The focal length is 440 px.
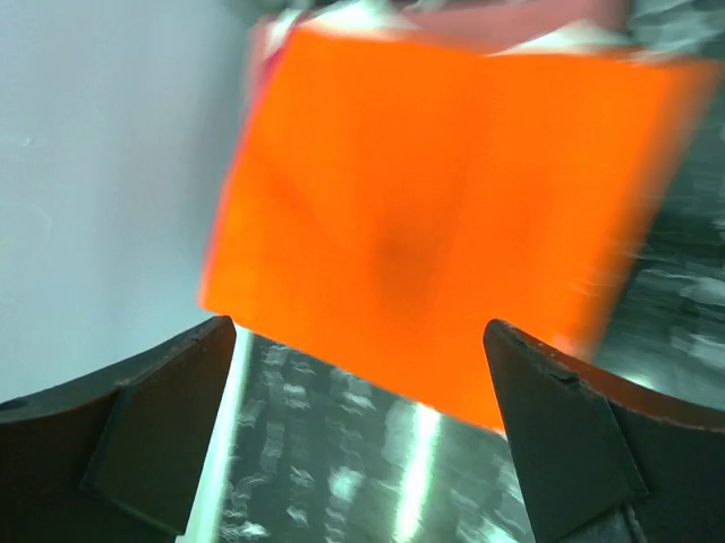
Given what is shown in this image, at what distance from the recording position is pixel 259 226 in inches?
10.23

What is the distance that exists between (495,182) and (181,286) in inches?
10.45

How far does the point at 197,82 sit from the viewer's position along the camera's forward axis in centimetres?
34.2

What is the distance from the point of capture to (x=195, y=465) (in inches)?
4.66

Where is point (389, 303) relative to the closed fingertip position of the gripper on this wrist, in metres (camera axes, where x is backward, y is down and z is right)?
(-0.104, -0.003, 0.016)

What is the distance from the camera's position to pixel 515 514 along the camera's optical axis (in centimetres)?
30.4

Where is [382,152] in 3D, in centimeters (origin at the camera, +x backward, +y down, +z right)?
(-25.5, -7.1, 1.0)

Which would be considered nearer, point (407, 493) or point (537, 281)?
point (537, 281)

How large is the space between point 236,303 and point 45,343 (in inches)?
4.93

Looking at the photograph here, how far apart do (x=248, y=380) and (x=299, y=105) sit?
23.5cm

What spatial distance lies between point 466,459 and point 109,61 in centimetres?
35.8

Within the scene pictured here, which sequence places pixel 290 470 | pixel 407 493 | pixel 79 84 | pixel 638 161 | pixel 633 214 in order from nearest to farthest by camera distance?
pixel 638 161 → pixel 79 84 → pixel 633 214 → pixel 407 493 → pixel 290 470

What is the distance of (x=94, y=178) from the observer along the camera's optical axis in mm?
281

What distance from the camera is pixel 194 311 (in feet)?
1.265

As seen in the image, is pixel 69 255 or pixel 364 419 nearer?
pixel 69 255

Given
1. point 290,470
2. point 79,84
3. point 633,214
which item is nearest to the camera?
point 79,84

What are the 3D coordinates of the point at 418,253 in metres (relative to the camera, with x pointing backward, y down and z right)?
(-0.249, -0.012, 0.031)

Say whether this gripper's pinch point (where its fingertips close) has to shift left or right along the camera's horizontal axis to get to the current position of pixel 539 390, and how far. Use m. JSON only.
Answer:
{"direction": "right", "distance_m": 0.044}

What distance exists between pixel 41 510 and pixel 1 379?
0.821 ft

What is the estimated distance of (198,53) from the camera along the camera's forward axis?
33.7 centimetres

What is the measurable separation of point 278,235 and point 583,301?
171 millimetres

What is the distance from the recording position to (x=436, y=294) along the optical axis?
0.810 ft

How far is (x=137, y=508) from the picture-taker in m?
0.089

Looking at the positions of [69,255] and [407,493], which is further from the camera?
[407,493]

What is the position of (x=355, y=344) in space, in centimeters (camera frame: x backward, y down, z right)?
(-25.8, 4.0, -0.5)

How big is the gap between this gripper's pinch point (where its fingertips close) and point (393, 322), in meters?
0.106

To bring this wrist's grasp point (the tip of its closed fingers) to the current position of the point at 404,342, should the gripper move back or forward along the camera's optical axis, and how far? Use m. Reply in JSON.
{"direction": "forward", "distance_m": 0.103}
